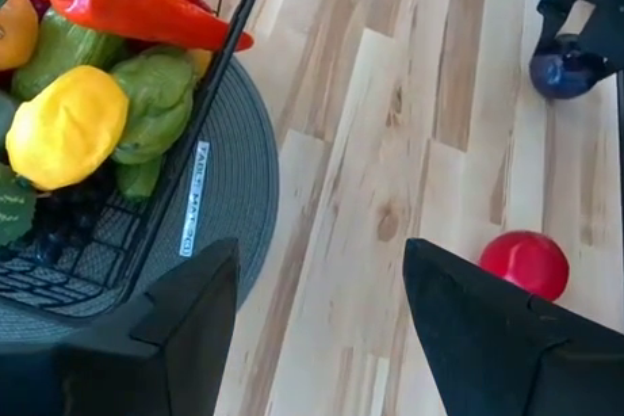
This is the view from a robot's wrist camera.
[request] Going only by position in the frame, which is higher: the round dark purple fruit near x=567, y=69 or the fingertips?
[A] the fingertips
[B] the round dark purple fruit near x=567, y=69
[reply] B
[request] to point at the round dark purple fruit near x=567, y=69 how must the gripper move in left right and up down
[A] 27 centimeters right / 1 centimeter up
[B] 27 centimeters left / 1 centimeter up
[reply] A
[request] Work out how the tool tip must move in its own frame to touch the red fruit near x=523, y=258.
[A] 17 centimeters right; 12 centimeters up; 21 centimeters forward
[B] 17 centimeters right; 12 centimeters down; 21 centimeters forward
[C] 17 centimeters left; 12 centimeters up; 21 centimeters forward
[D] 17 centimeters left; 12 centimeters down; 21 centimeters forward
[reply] B
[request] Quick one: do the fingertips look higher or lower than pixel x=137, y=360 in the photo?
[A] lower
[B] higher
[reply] B
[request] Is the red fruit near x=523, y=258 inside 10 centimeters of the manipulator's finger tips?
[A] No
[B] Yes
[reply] A
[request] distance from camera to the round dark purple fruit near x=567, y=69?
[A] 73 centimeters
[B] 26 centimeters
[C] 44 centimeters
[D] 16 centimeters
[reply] C
